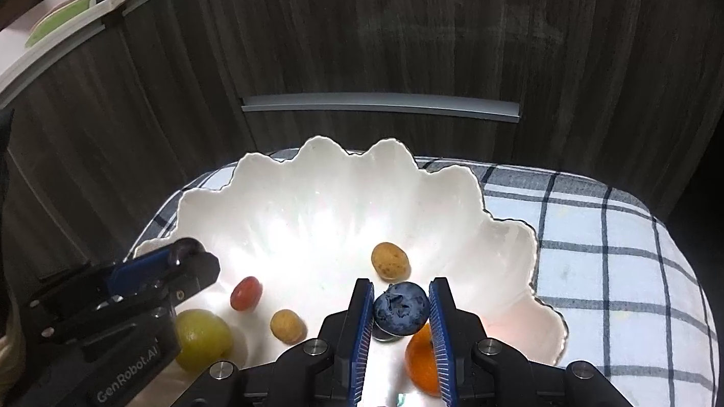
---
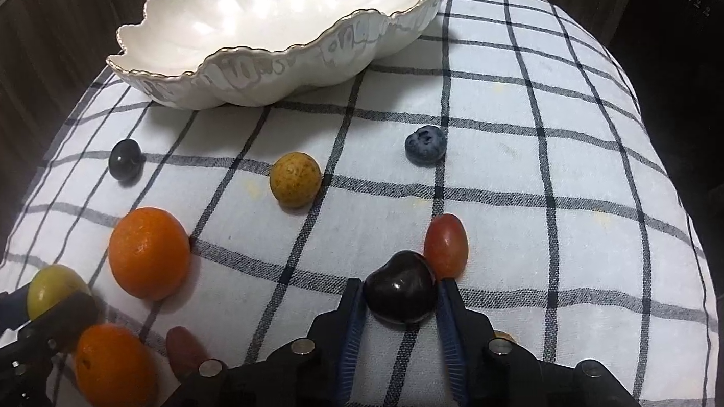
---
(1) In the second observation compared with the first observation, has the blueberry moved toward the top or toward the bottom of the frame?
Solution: toward the top
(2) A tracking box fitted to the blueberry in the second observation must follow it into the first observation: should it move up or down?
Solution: down
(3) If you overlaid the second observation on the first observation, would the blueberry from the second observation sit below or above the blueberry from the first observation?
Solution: above
